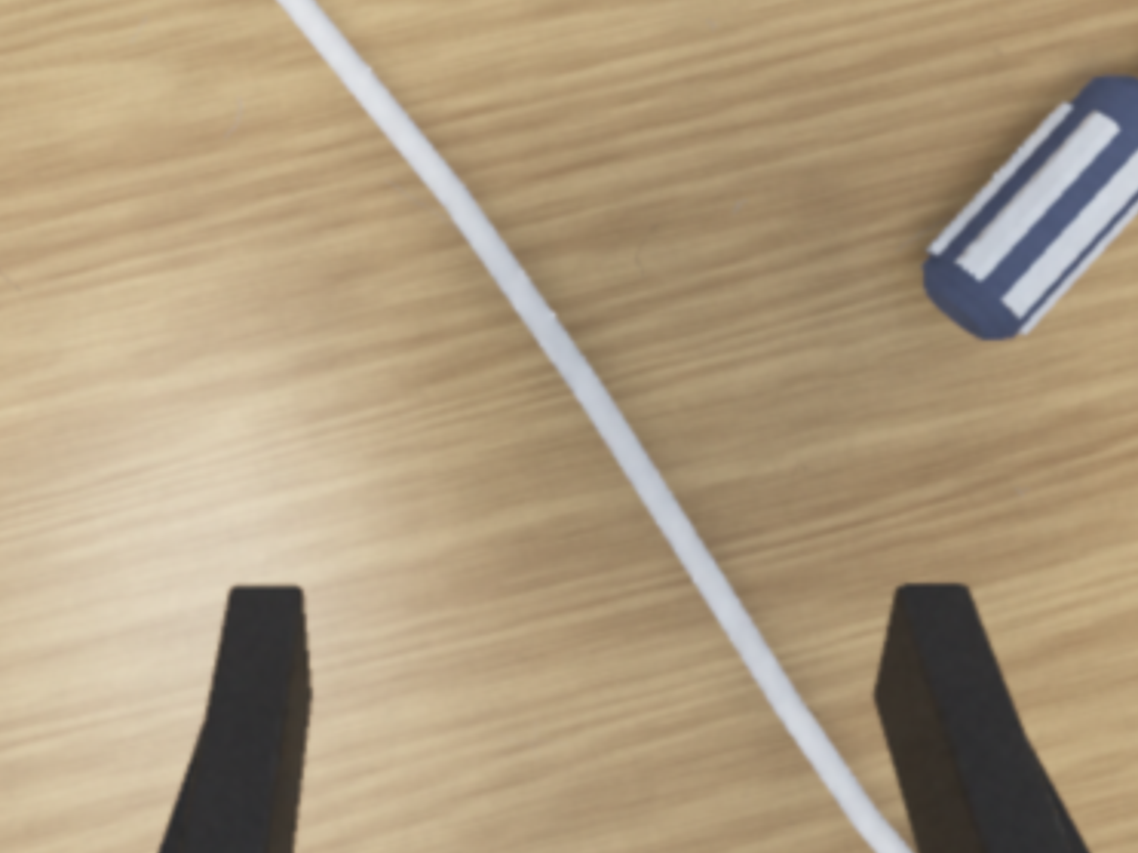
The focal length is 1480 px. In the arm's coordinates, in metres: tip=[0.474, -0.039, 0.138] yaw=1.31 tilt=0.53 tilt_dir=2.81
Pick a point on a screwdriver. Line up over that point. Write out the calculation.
Screwdriver: at (1124, 130)
Spot straight below the gripper: (499, 409)
Gap right in the image ≈ 0.099 m
Gap up in the image ≈ 0.047 m
Image right, in the arm's axes = (cos(yaw), sin(yaw)) = (cos(1.31), sin(1.31)) = (0.258, 0.966)
Image up, in the arm's axes = (-sin(yaw), cos(yaw)) = (-0.966, 0.258)
Move = gap right × image right + gap up × image up = 0.099 × (0.258, 0.966) + 0.047 × (-0.966, 0.258) = (-0.020, 0.108) m
New position = tip + move = (0.474, -0.039) + (-0.020, 0.108) = (0.454, 0.069) m
Distance to move = √((-0.020)² + 0.108²) = 0.110 m
Lined up to begin with (within 0.02 m)? 0.110 ≥ 0.02, so no
